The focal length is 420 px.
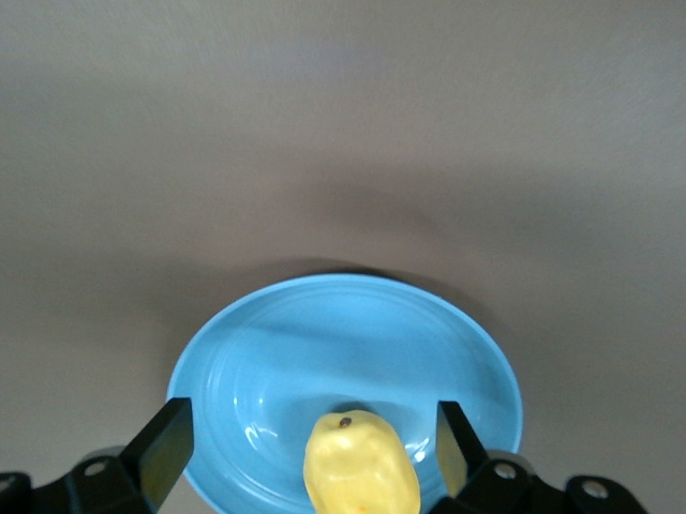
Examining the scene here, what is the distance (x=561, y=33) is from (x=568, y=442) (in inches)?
9.04

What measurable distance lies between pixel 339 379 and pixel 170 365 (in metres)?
0.099

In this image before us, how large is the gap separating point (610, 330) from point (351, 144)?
6.91 inches

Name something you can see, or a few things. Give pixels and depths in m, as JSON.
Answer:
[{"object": "potato", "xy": [359, 469], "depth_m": 0.209}]

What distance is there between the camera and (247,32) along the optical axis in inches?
7.24

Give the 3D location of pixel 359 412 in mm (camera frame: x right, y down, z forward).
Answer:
(8, 86, 230)

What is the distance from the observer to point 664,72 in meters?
0.185

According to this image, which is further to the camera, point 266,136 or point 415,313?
point 415,313

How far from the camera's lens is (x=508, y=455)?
0.173 meters

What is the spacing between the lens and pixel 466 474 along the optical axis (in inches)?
4.48

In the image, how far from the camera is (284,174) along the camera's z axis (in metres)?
0.204

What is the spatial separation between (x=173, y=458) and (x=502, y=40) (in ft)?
0.691

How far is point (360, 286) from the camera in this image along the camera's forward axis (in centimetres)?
21.4

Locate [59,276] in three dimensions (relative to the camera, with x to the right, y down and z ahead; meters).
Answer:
(-0.157, 0.010, 0.226)

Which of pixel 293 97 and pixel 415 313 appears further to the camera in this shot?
pixel 415 313

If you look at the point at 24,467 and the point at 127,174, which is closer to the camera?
the point at 127,174

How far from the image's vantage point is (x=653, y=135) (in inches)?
7.64

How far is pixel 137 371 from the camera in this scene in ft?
0.804
